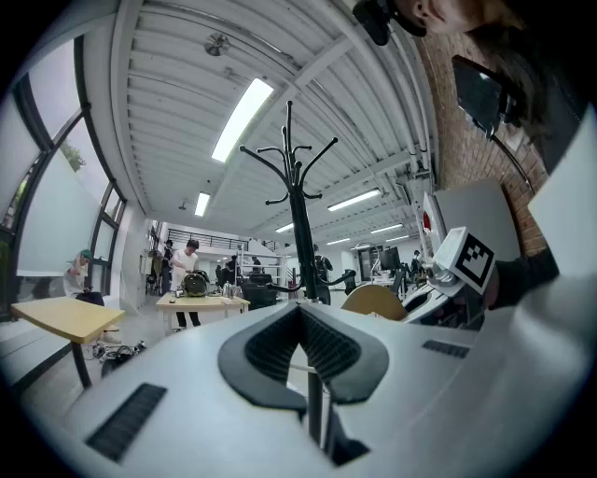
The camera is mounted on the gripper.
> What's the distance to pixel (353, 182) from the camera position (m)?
2.634
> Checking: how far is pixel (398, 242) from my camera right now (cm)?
429.5
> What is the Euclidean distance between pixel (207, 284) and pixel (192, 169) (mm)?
2012
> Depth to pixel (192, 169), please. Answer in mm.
2037
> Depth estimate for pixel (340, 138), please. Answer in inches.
70.7
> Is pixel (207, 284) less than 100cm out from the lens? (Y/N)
N.
